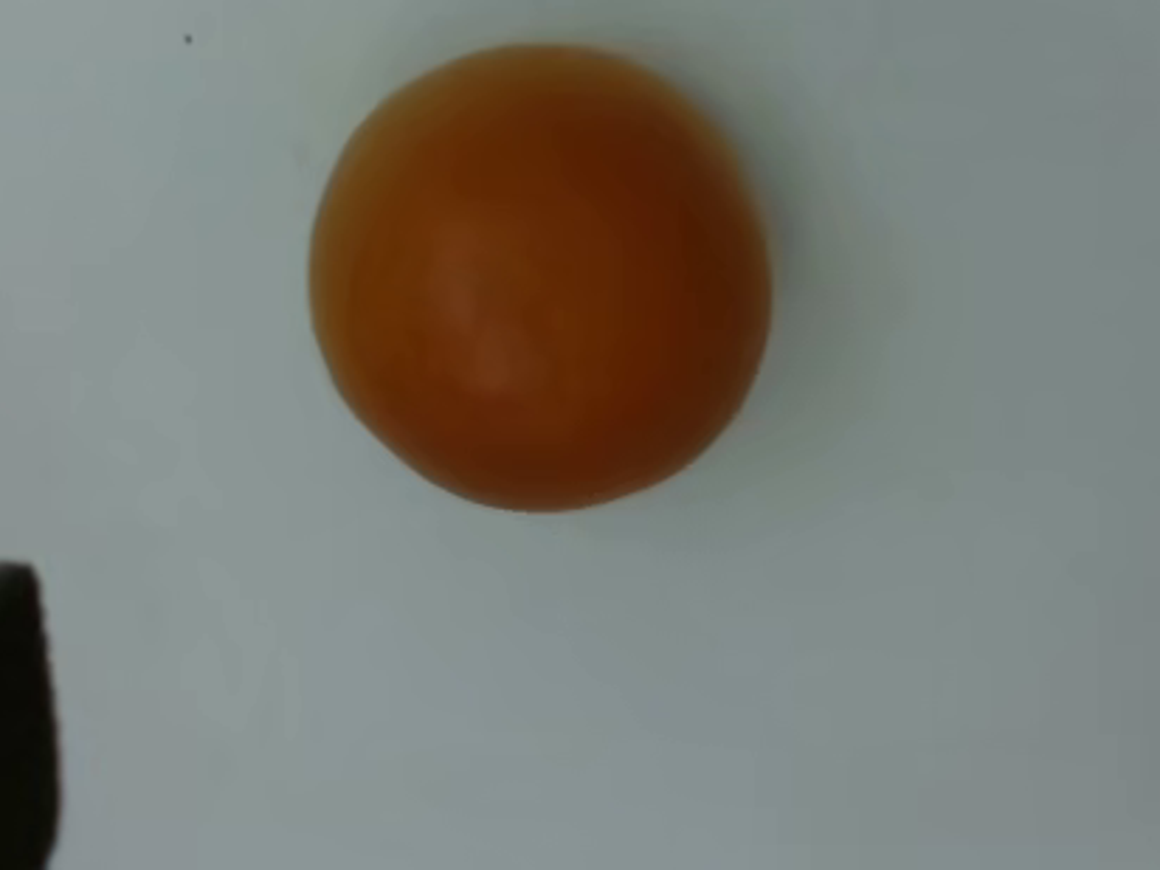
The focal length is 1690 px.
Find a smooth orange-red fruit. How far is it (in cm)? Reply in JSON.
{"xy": [541, 274], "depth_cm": 22.4}
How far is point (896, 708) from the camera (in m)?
0.29
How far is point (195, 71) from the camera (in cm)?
27.2
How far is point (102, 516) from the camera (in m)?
0.29
